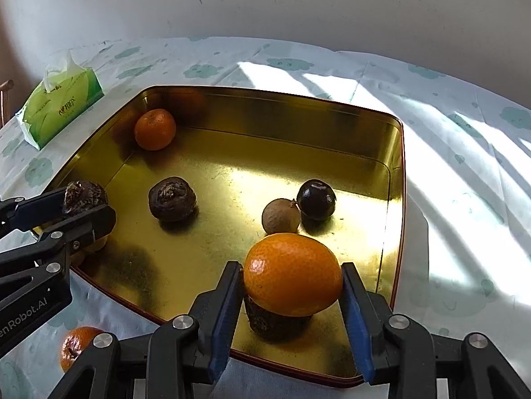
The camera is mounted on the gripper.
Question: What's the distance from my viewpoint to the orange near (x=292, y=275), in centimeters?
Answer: 9.8 cm

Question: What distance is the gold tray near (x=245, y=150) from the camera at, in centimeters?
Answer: 23.7 cm

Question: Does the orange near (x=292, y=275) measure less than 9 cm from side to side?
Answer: yes

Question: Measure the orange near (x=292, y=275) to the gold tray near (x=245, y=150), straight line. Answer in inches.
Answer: 6.4 in

